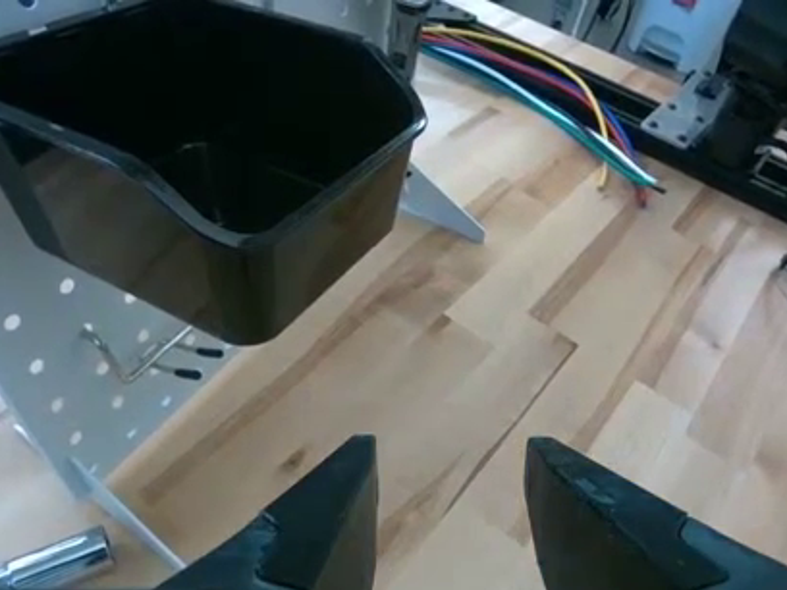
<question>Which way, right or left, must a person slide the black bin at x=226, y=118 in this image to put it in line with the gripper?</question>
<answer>right</answer>
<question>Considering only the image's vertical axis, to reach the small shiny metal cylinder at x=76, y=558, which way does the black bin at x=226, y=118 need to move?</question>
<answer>down</answer>
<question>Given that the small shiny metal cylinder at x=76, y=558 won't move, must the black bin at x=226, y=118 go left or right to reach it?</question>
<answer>left</answer>
